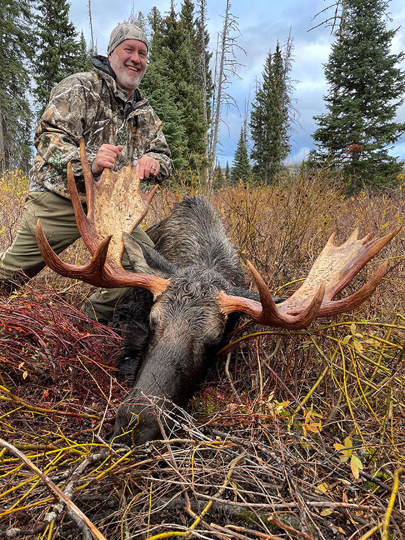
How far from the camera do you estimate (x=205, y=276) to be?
2797mm

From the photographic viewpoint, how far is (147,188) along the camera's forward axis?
38.8ft

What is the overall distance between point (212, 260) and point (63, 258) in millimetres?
2582

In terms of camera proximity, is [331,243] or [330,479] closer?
[330,479]

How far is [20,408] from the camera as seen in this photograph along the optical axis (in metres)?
1.73

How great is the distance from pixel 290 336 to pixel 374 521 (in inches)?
60.5

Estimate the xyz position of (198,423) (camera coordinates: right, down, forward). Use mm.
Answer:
(-24, 1017, 2145)

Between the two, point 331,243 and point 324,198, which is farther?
point 324,198

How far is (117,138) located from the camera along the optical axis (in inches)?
165

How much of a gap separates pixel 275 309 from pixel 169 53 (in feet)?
91.0

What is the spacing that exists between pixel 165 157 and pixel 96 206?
5.26 feet

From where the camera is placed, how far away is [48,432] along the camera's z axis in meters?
1.67

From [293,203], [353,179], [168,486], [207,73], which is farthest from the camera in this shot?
[207,73]

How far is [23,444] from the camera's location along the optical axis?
57.3 inches

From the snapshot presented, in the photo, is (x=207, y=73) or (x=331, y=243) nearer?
(x=331, y=243)

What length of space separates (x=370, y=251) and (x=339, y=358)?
924mm

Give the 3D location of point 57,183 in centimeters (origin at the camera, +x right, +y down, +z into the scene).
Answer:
(-160, -96, 359)

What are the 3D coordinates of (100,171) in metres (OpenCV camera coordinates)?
(-1.11, -1.07, 3.52)

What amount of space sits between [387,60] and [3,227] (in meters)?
23.5

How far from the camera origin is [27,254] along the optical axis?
361 cm

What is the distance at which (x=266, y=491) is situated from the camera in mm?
1486

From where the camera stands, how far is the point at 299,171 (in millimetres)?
6316

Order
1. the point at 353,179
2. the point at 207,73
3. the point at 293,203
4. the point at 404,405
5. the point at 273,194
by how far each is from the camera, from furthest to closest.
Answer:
the point at 207,73, the point at 353,179, the point at 273,194, the point at 293,203, the point at 404,405
